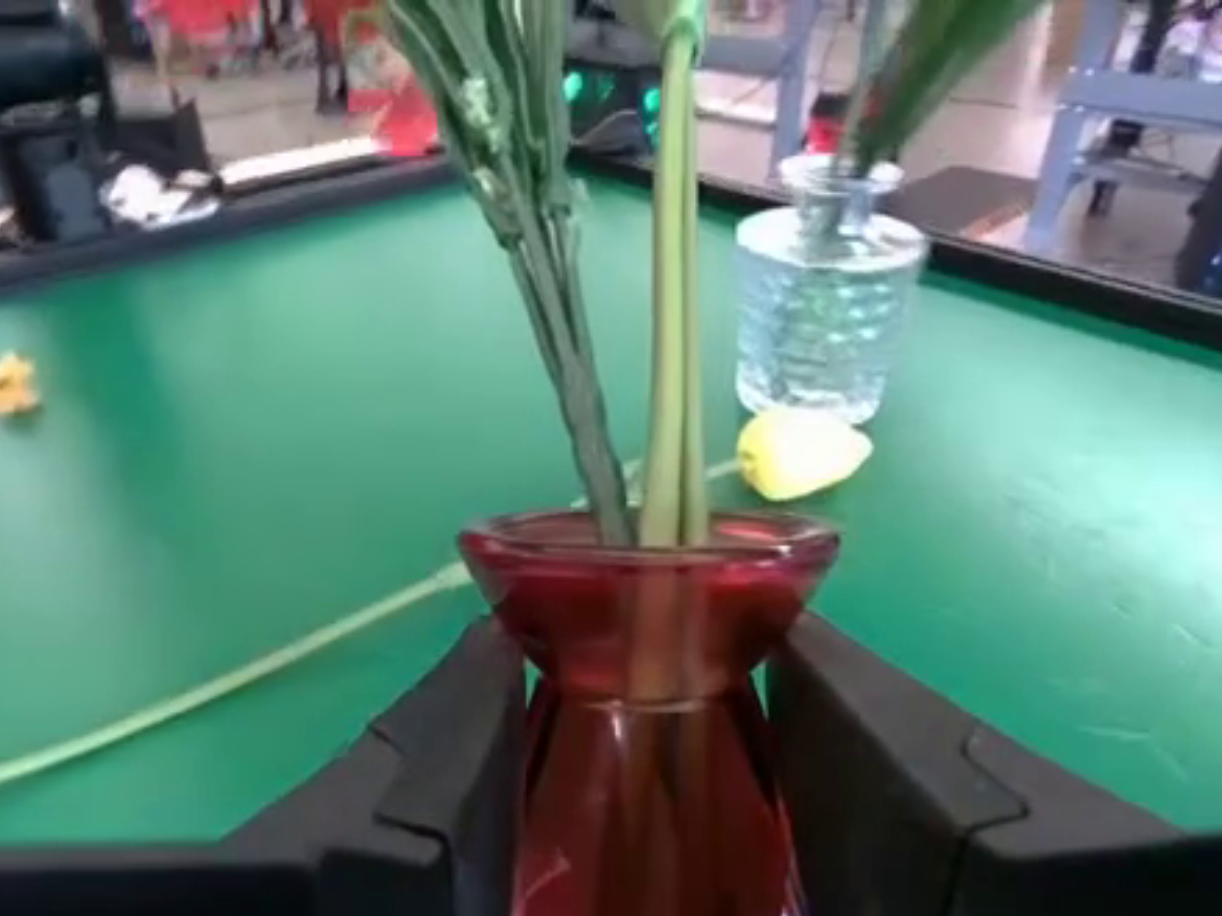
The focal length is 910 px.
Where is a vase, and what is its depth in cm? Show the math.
Position in the image: (833, 260)
Edges: (741, 276), (912, 297)
Apparent span = √((912 − 741)² + (297 − 276)²) = 172 px
Real span ≈ 6.8 cm
Depth = focal length × real span ÷ apparent span = 910 × 6.8 ÷ 172 = 36.0 cm
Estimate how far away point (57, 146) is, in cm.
51.8
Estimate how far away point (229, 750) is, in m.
0.263
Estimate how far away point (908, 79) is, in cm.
31.2
